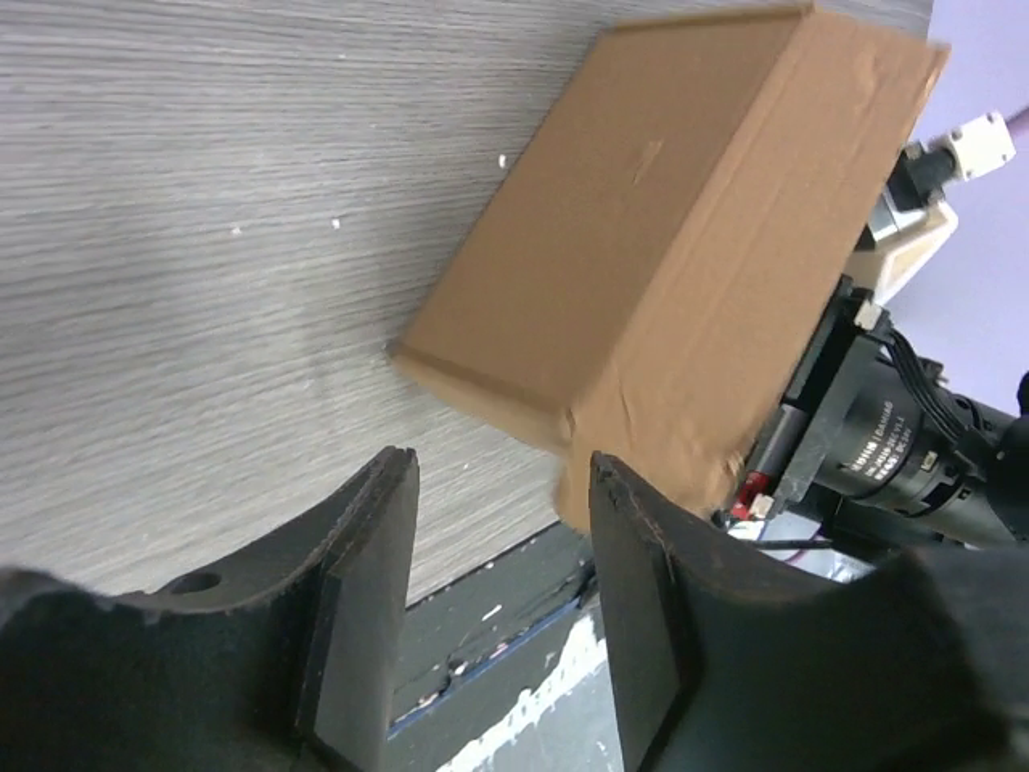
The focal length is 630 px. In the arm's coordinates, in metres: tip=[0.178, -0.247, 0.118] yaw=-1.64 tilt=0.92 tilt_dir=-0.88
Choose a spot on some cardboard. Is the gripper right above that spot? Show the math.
Cardboard: pixel (627, 304)
Going straight down, the gripper lands at: (294, 377)
Gap right in the image: about 0.072 m
Gap up in the image: about 0.028 m
Image right, in the arm's axes = (cos(yaw), sin(yaw)) = (cos(-1.64), sin(-1.64)) = (-0.069, -0.998)
Image up, in the arm's axes = (-sin(yaw), cos(yaw)) = (0.998, -0.069)
Move = gap right * image right + gap up * image up = 0.072 * (-0.069, -0.998) + 0.028 * (0.998, -0.069) = (0.023, -0.074) m
New position = tip + move = (0.178, -0.247) + (0.023, -0.074) = (0.201, -0.321) m
Distance to move = sqrt(0.023^2 + (-0.074)^2) = 0.077 m
Lined up (within 0.02 m)? 0.077 >= 0.02, so no
